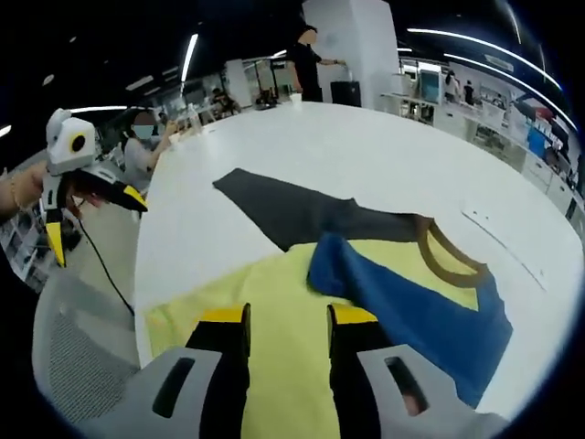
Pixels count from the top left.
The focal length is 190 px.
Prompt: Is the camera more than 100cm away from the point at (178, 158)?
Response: Nope

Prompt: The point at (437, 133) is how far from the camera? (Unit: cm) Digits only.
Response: 57.7

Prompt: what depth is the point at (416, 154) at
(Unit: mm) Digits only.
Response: 443

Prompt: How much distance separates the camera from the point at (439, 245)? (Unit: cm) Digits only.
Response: 21.5

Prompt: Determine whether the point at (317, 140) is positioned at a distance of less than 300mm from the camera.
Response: Nope

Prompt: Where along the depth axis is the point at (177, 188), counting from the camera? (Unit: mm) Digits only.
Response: 490

